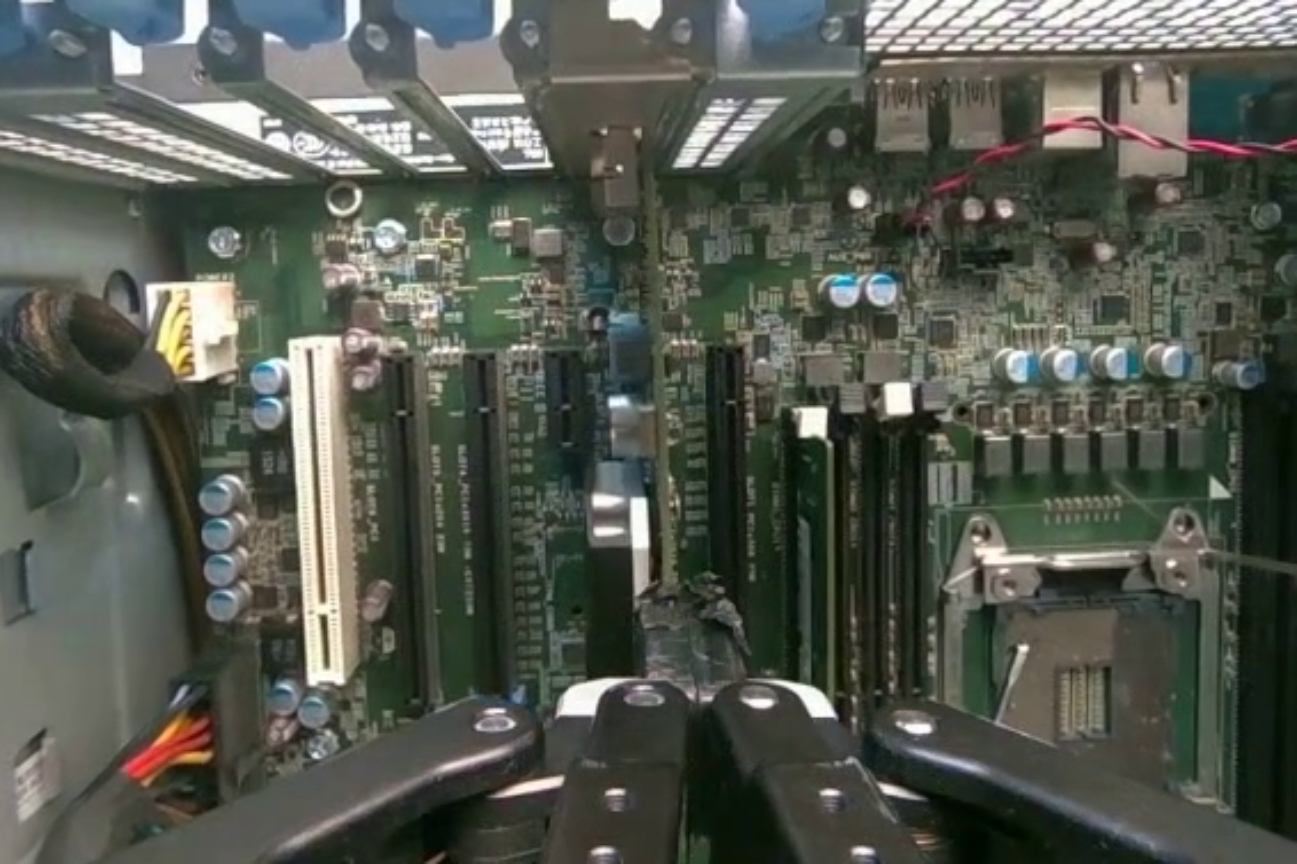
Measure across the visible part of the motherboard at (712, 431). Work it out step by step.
Real size ≈ 27.3 cm
Endpoints: (202, 414), (1237, 449)
Size in the image = √((1237 − 202)² + (449 − 414)²) = 1036 px
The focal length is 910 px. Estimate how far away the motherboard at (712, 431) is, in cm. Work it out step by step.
Depth = focal length × real size ÷ size in the image = 910 × 27.3 ÷ 1036 = 24.0 cm
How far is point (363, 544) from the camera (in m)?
0.232
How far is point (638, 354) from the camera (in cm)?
17.7
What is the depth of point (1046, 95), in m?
0.204
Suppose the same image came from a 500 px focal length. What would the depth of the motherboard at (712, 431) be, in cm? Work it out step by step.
Depth = focal length × real size ÷ size in the image = 500 × 27.3 ÷ 1036 = 13.2 cm
